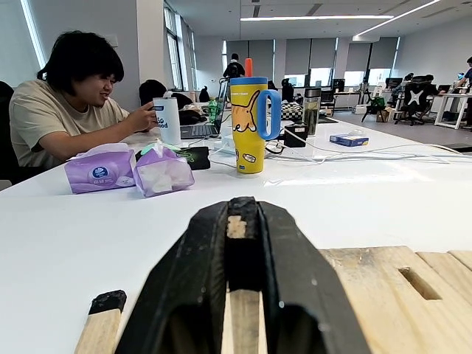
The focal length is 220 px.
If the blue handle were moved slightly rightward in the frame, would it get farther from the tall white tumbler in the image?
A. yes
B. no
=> A
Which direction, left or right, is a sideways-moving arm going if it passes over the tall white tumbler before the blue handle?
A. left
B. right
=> B
